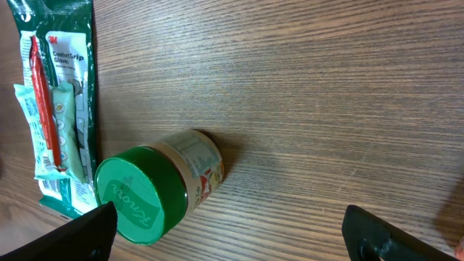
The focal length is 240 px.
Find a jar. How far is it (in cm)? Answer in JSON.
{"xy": [158, 178], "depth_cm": 14.7}
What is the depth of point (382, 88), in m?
0.149
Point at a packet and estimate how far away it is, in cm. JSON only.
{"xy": [54, 20], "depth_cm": 26.6}
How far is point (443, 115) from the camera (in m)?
0.138
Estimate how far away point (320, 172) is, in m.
0.179
